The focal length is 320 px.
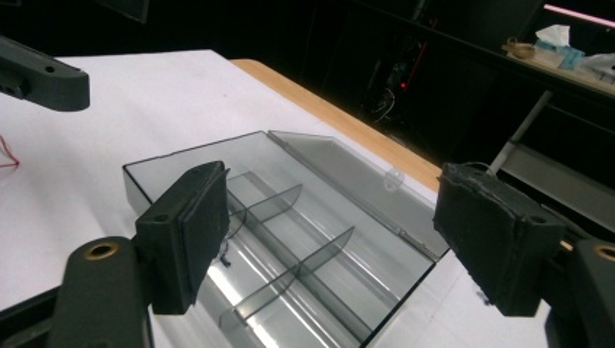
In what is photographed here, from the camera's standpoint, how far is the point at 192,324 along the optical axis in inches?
7.16

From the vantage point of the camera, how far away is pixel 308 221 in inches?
10.67

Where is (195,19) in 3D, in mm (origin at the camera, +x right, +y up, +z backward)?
(-353, 487, -990)

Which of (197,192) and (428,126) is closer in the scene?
(197,192)

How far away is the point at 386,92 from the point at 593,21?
36.80 inches

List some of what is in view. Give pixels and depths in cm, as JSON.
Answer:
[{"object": "box", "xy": [290, 218], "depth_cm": 26.8}]

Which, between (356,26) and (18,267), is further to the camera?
(356,26)

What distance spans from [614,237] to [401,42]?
4.531 feet

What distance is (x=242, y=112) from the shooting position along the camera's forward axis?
15.93 inches

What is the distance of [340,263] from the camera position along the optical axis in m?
0.242

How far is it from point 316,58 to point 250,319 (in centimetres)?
138.7

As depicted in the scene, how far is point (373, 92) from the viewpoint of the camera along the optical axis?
1.822 meters

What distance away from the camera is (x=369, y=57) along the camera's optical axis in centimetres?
151.2

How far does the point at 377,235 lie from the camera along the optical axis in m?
0.230

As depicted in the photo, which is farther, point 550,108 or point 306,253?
point 550,108

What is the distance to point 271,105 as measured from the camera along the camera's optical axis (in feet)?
1.454

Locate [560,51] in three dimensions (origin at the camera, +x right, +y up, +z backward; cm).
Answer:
(78.0, 37.7, -96.3)

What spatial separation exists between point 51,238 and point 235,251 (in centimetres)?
11.9
